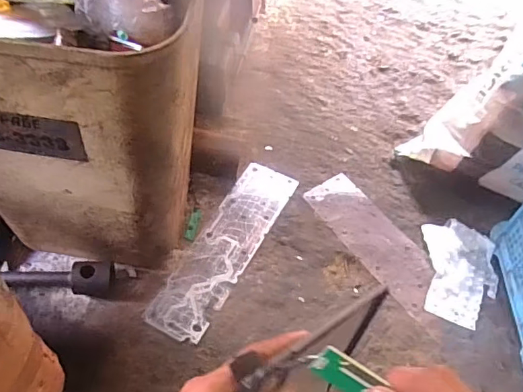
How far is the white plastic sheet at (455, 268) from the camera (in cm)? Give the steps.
Edge pixels: (459, 221), (459, 326)
Real size: about 19.6 cm
Apparent size = 326 - 221 = 105 px
Focal length: about 490 px
Distance from the camera = focal length * real size / apparent size = 490 * 19.6 / 105 = 91.5 cm
